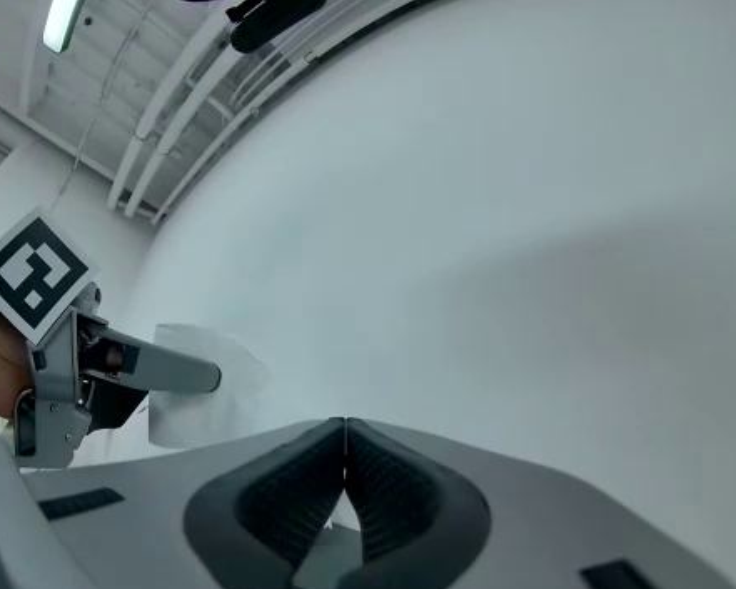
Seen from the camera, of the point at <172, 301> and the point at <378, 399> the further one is the point at <172, 301>.
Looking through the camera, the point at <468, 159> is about 261 millimeters away.
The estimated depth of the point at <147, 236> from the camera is 1564 millimeters.
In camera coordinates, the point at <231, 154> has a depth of 1060 millimeters.
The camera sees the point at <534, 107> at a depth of 237 millimeters.
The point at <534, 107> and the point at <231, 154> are 1295 millimeters apart.
